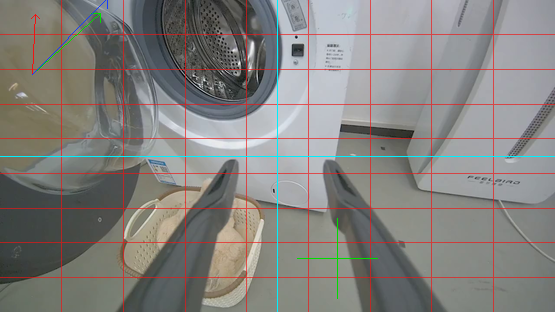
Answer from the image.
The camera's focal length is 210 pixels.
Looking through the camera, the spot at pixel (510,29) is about 389 mm away.
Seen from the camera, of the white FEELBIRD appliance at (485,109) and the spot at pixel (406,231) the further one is the spot at pixel (406,231).
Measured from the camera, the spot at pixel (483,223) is 610 mm away.
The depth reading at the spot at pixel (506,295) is 459 mm.
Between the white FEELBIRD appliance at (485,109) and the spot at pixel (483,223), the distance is 358 mm.
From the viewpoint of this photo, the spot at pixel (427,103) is 694 mm away.
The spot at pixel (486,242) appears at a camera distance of 566 mm.
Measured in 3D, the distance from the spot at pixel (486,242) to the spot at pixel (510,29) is 538 mm.
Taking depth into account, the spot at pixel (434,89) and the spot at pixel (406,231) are 441 mm apart.
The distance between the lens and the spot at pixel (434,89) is 648 mm.
